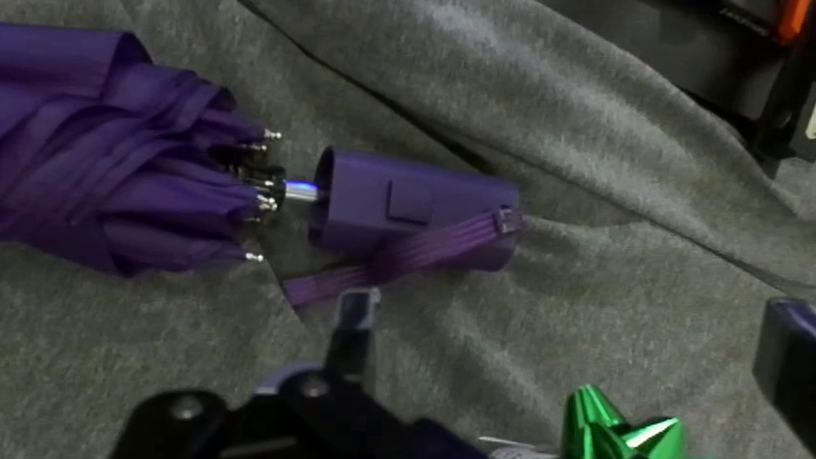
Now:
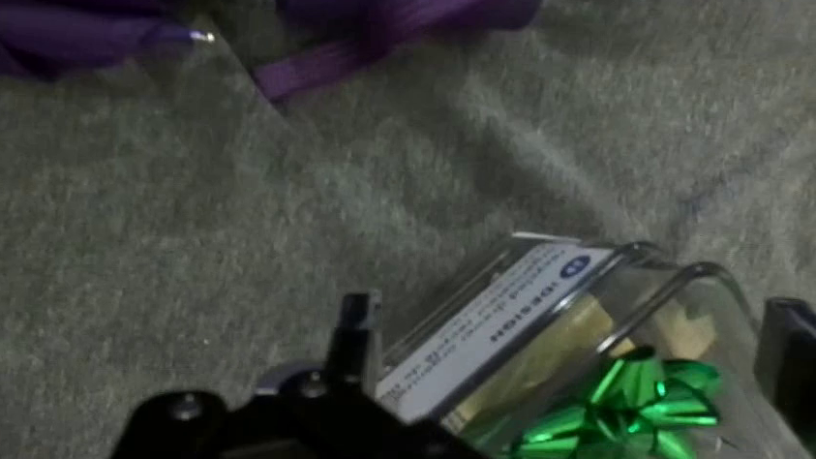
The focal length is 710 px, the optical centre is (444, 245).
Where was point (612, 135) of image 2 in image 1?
[566, 360]
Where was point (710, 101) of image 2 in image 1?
[648, 340]
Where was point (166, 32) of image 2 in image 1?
[228, 251]
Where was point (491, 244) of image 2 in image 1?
hidden
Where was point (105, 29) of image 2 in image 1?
[186, 246]
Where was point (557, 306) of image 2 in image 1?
out of view
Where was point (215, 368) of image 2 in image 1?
out of view
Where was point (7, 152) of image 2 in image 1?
[77, 329]
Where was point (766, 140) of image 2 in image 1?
[694, 377]
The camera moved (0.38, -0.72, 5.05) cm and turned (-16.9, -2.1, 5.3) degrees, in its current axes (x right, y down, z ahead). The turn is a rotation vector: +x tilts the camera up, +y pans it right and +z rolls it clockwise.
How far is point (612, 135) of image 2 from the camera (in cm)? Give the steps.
Match in image 1: (566, 360)
Lens distortion: small
Corrected for the turn = (566, 360) rotated by (16.9, 2.1, -5.3) degrees = (593, 136)
Parallax in x = 593 - 612 = -19 px
Pixels from centre = 593 - 444 = 149 px
Depth = (focal length · move right - pixels from centre · move ahead) / parallax = (710 · 0.38 - 149 · 5.05) / (-19) = (269.8 - 752.45) / (-19) = -482.65 / (-19) = 25.4 cm
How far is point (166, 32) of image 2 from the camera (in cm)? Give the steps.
Match in image 1: (228, 251)
Lens distortion: small
Corrected for the turn = (228, 251) rotated by (16.9, 2.1, -5.3) degrees = (240, 57)
Parallax in x = 240 - 166 = 74 px
Pixels from centre = 240 - 444 = -204 px
Depth = (focal length · move right - pixels from centre · move ahead) / parallax = (710 · 0.38 - (-204) · 5.05) / 74 = (269.8 - (-1030.2)) / 74 = 1300 / 74 = 17.6 cm
